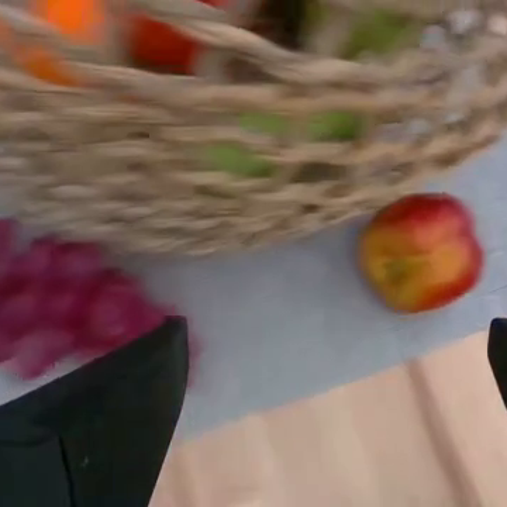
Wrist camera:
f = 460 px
Question: Looking at this frame, how far are the fingertips from the small red-yellow apple? Reply in plain English.
Answer: From the fingertips, the distance to the small red-yellow apple comes to 5.0 inches.

